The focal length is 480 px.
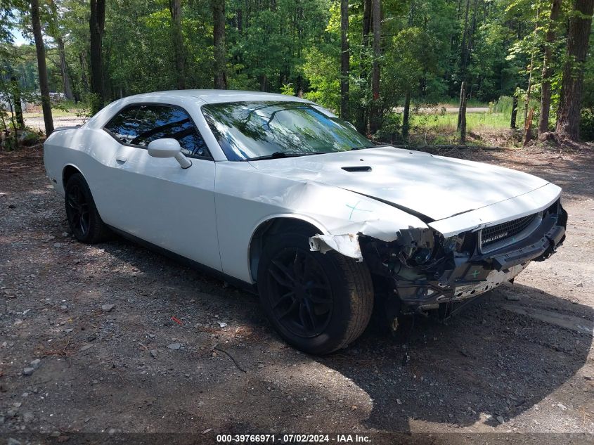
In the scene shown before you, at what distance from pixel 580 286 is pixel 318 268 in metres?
2.81

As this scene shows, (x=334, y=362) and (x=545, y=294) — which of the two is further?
(x=545, y=294)

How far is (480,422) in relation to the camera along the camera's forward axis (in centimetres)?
252

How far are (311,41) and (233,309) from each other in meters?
36.4

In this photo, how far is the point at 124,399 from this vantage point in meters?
2.66

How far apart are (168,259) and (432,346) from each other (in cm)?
273

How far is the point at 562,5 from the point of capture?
13055 mm

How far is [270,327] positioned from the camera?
3.49 m

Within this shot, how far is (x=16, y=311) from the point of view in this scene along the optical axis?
369cm

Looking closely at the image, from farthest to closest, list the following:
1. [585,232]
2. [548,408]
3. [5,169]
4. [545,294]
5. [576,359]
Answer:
[5,169]
[585,232]
[545,294]
[576,359]
[548,408]

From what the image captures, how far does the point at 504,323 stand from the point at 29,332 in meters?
3.41

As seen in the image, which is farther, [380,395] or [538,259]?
[538,259]

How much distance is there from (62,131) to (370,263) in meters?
4.34

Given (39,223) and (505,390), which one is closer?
(505,390)

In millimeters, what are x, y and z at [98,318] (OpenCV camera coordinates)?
(-1490, 716, 3617)

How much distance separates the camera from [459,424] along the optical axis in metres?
2.50

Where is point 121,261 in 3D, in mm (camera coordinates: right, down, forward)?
(-1738, 389, 4777)

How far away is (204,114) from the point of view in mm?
3859

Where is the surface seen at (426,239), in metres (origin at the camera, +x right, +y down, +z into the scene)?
(0.68, 0.09, 2.53)

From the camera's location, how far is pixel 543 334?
3430 millimetres

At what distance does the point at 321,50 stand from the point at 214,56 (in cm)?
667

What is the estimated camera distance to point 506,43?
138 ft

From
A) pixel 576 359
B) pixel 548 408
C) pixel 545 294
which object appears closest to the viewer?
pixel 548 408
